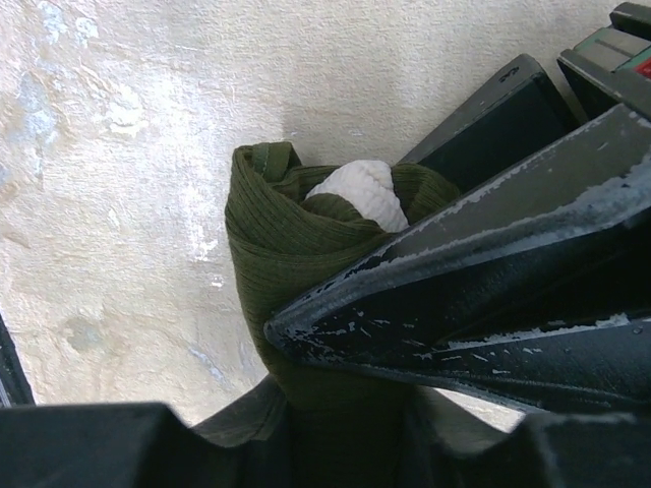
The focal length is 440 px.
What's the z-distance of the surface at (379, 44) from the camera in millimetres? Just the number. 115
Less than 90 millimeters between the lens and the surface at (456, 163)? No.
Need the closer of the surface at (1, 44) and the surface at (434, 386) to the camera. surface at (434, 386)
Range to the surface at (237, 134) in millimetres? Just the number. 125
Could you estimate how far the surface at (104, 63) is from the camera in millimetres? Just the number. 118
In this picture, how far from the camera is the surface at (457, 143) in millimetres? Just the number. 107
